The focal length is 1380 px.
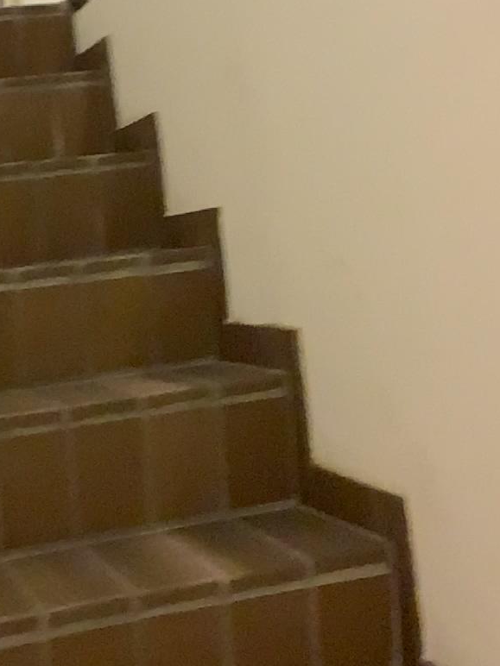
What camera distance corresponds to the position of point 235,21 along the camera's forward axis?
79.8 inches

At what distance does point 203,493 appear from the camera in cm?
192

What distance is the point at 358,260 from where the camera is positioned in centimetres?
172

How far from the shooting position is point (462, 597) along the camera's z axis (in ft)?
5.19

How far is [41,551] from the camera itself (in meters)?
1.78

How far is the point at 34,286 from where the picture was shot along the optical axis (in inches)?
82.1

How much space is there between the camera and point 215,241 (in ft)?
7.13

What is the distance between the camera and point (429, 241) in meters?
1.53

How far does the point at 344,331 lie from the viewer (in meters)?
1.78
